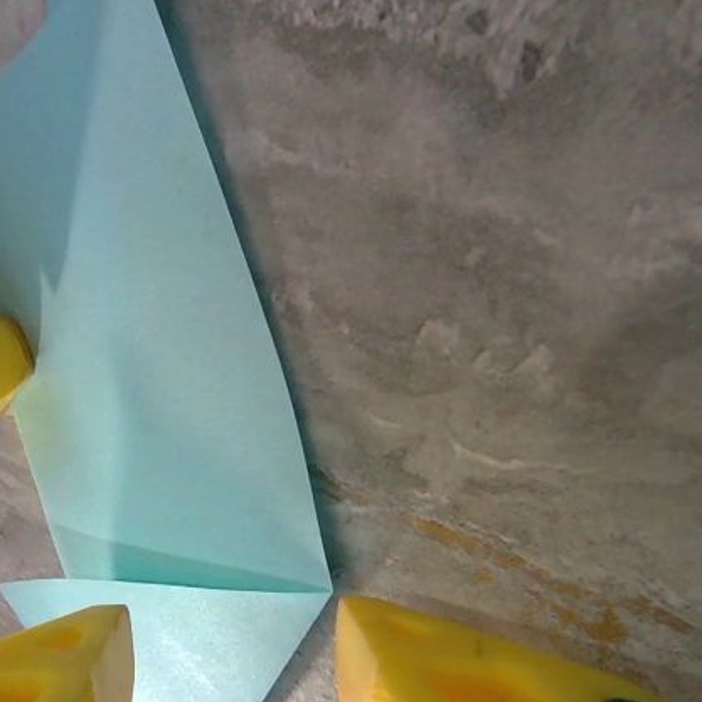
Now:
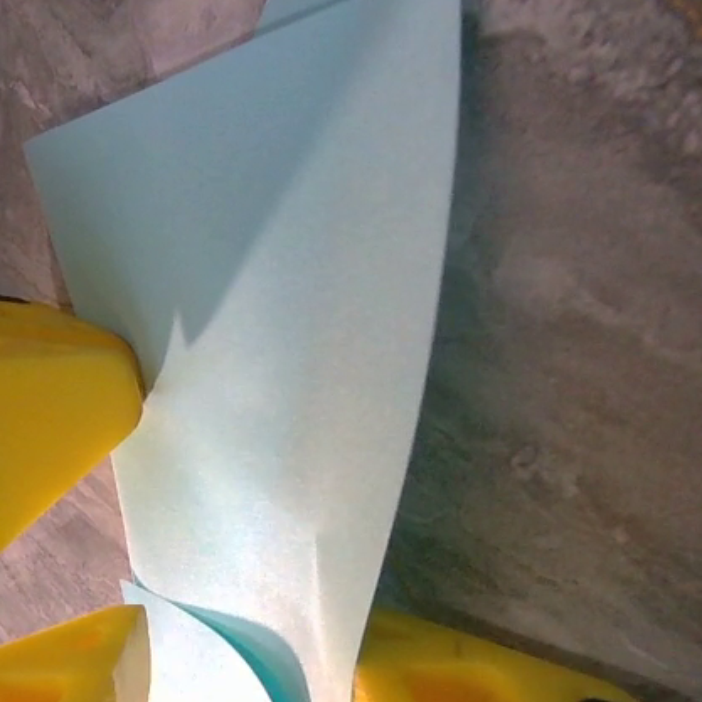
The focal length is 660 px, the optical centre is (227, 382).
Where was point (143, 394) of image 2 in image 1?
[32, 361]
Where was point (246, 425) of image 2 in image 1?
[106, 351]
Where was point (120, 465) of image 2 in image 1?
[26, 437]
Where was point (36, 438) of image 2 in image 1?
out of view
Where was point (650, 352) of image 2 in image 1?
[319, 175]
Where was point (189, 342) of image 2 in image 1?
[54, 288]
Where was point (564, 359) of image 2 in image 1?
[278, 201]
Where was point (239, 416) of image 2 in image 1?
[100, 346]
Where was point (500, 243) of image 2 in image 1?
[222, 129]
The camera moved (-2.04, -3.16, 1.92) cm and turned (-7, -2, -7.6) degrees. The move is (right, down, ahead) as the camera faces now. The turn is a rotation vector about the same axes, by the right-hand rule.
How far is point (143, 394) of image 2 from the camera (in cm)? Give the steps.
Same point in image 1: (32, 361)
Lens distortion: small
Without the rotation = (32, 361) rotated by (7, 2, 7.6) degrees = (64, 256)
Parallax in y = 256 - 394 = -138 px
Pixels from centre = 256 - 382 = -126 px
Depth = (focal length × move down - pixels from centre × move ahead) / parallax = (660 × (-3.16) - (-126) × 1.92) / (-138) = (-2085.6 - (-241.92)) / (-138) = -1843.68 / (-138) = 13.4 cm
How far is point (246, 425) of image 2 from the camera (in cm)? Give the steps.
Same point in image 1: (106, 351)
Lens distortion: small
Without the rotation = (106, 351) rotated by (7, 2, 7.6) degrees = (139, 255)
Parallax in y = 255 - 425 = -170 px
Pixels from centre = 255 - 382 = -127 px
Depth = (focal length × move down - pixels from centre × move ahead) / parallax = (660 × (-3.16) - (-127) × 1.92) / (-170) = (-2085.6 - (-243.84)) / (-170) = -1841.76 / (-170) = 10.8 cm
